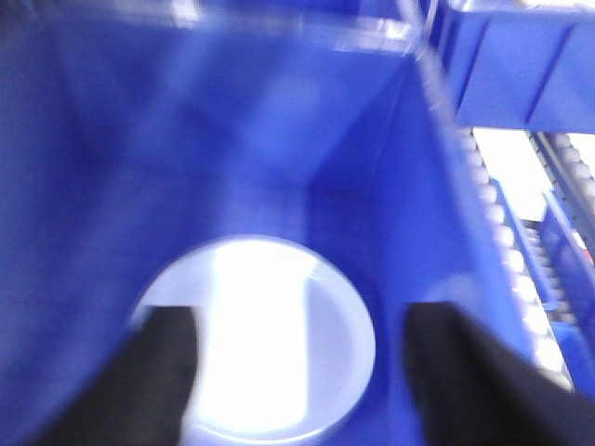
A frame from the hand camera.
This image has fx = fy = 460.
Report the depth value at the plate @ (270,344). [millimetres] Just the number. 363
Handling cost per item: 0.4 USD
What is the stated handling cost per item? The stated handling cost is 0.4 USD per item.
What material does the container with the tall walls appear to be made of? Blue plastic
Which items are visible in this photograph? Blue bins, a white round dish, dark gripper fingers, roller tracks
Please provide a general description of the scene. The view looks down into a deep blue bin that holds a white, round dish at its bottom. Two dark, blurred gripper fingers extend into the lower part of the frame. Outside the bin, on the right, there are rows of pale rollers and more blue containers.
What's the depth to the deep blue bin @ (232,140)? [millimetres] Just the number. 490
